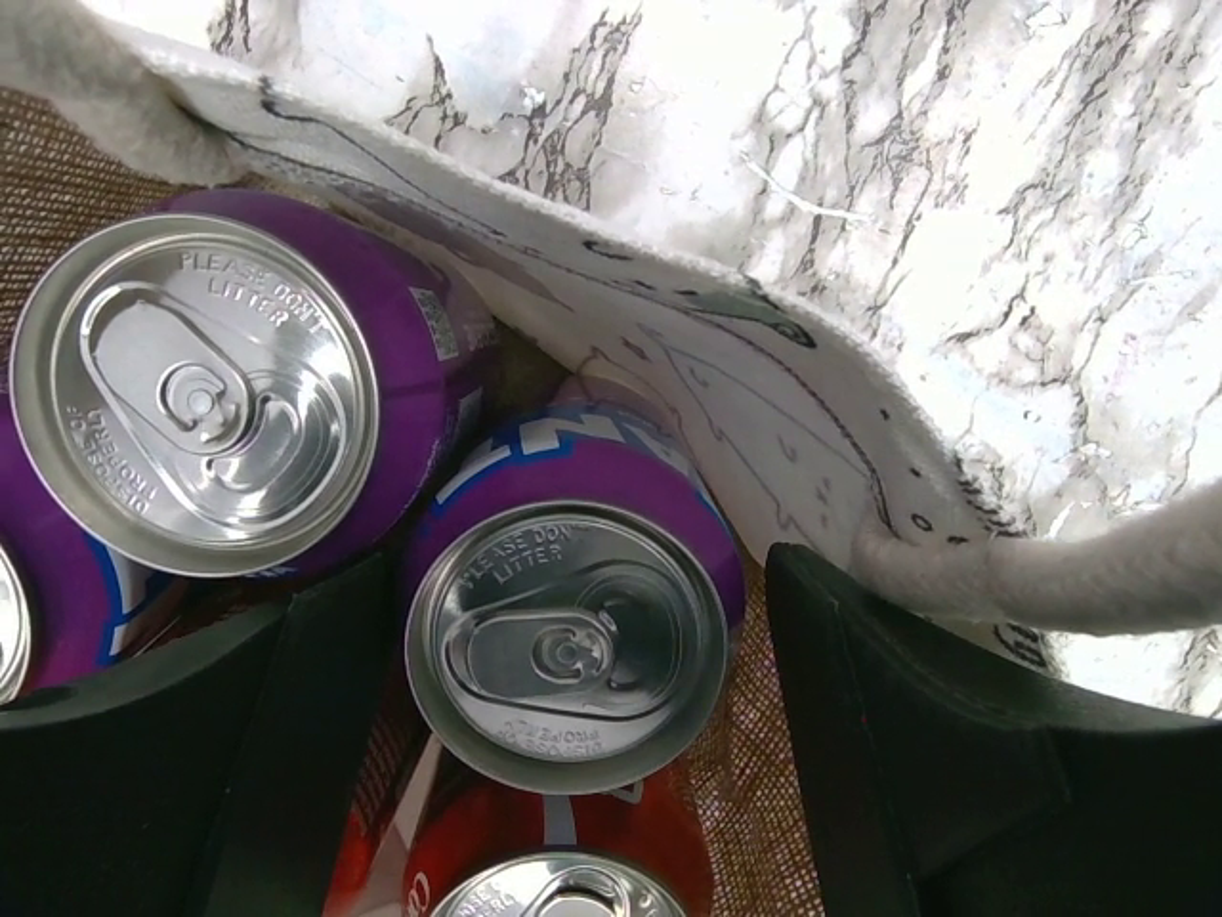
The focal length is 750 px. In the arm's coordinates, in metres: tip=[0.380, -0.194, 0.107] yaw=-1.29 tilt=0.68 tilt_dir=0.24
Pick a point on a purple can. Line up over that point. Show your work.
Purple can: pixel (568, 646)
Where the gripper would land: (581, 561)
Error right in the image ≈ -0.002 m
Error up in the image ≈ -0.006 m
Image right, in the arm's axes = (cos(yaw), sin(yaw)) = (cos(-1.29), sin(-1.29)) = (0.277, -0.961)
Image up, in the arm's axes = (-sin(yaw), cos(yaw)) = (0.961, 0.277)
Move = error right × image right + error up × image up = -0.002 × (0.277, -0.961) + (-0.006) × (0.961, 0.277) = (-0.006, 0.000) m
Goal = tip + move = (0.380, -0.194) + (-0.006, 0.000) = (0.374, -0.194) m
Distance to move = √((-0.006)² + 0.000²) = 0.006 m
Lined up before moving (within 0.02 m)? 0.006 < 0.02, so yes
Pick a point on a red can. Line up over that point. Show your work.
Red can: pixel (556, 887)
Where the gripper would land: (581, 561)
Error right in the image ≈ -0.005 m
Error up in the image ≈ -0.057 m
Image right, in the arm's axes = (cos(yaw), sin(yaw)) = (cos(-1.29), sin(-1.29)) = (0.277, -0.961)
Image up, in the arm's axes = (-sin(yaw), cos(yaw)) = (0.961, 0.277)
Move = error right × image right + error up × image up = -0.005 × (0.277, -0.961) + (-0.057) × (0.961, 0.277) = (-0.056, -0.011) m
Goal = tip + move = (0.380, -0.194) + (-0.056, -0.011) = (0.324, -0.205) m
Distance to move = √((-0.056)² + (-0.011)²) = 0.057 m
Lined up before moving (within 0.02 m)? 0.057 ≥ 0.02, so no
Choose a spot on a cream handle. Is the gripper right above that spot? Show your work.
Cream handle: pixel (1070, 574)
Where the gripper would land: (581, 561)
Error right in the image ≈ 0.046 m
Error up in the image ≈ 0.024 m
Image right, in the arm's axes = (cos(yaw), sin(yaw)) = (cos(-1.29), sin(-1.29)) = (0.277, -0.961)
Image up, in the arm's axes = (-sin(yaw), cos(yaw)) = (0.961, 0.277)
Move = error right × image right + error up × image up = 0.046 × (0.277, -0.961) + 0.024 × (0.961, 0.277) = (0.036, -0.038) m
Goal = tip + move = (0.380, -0.194) + (0.036, -0.038) = (0.416, -0.232) m
Distance to move = √(0.036² + (-0.038)²) = 0.052 m
Lined up (within 0.02 m)? 0.052 ≥ 0.02, so no
